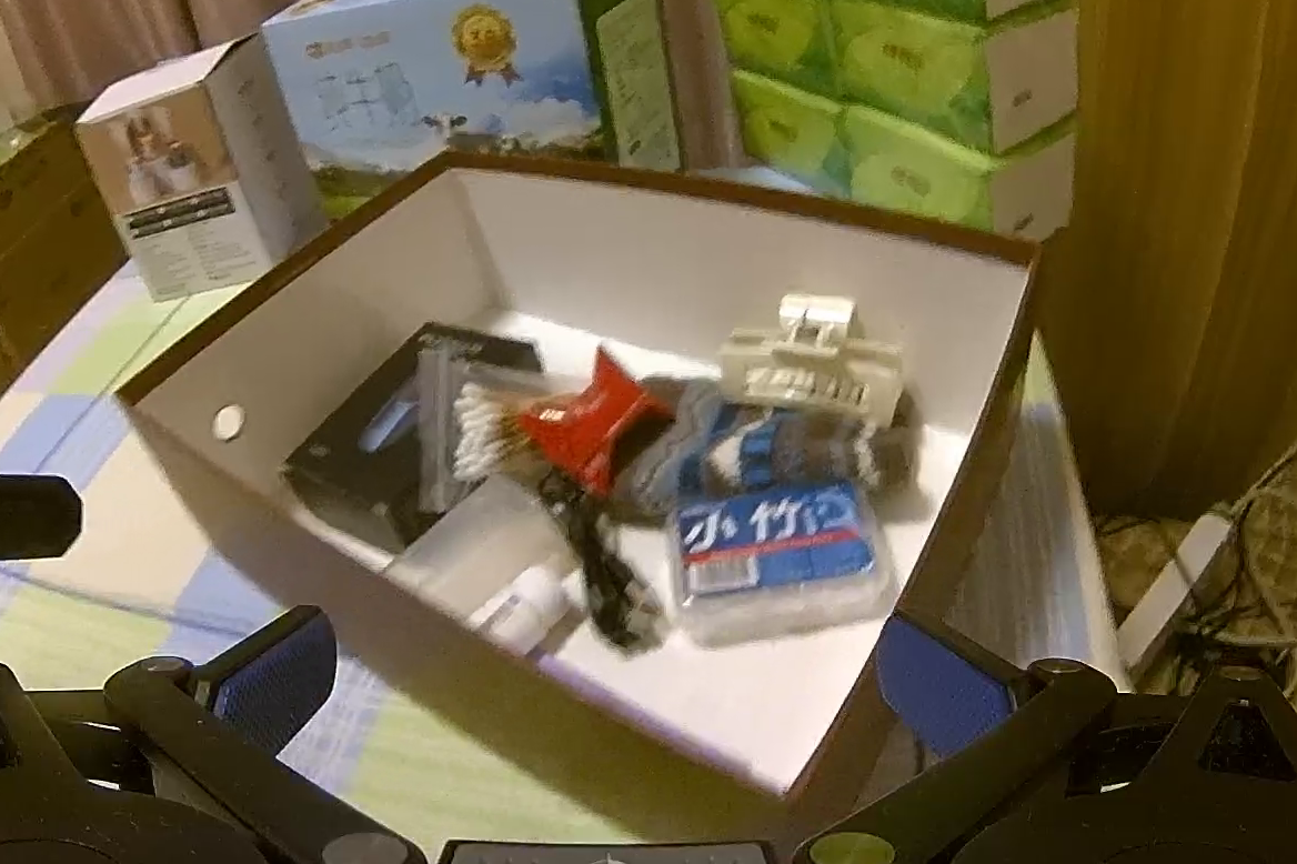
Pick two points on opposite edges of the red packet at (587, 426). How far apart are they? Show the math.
Actual size ≈ 5.4 cm
Endpoints: (555, 464), (631, 377)
Apparent size = sqrt((631 - 555)^2 + (464 - 377)^2) = 116 px
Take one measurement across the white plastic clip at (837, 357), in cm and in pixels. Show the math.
Actual size ≈ 8.7 cm
Endpoints: (727, 339), (901, 369)
Apparent size = sqrt((901 - 727)^2 + (369 - 339)^2) = 177 px
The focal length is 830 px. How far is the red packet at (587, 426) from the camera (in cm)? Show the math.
Depth = focal length * actual size / apparent size = 830 * 5.4 / 116 = 38.6 cm
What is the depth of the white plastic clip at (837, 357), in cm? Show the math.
Depth = focal length * actual size / apparent size = 830 * 8.7 / 177 = 40.8 cm
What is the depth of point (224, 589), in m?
0.401
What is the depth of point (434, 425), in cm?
38.0
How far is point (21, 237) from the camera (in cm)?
110.0
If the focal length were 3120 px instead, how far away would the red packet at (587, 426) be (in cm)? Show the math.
Depth = focal length * actual size / apparent size = 3120 * 5.4 / 116 = 145.2 cm
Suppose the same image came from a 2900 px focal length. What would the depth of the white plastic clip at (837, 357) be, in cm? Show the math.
Depth = focal length * actual size / apparent size = 2900 * 8.7 / 177 = 142.5 cm
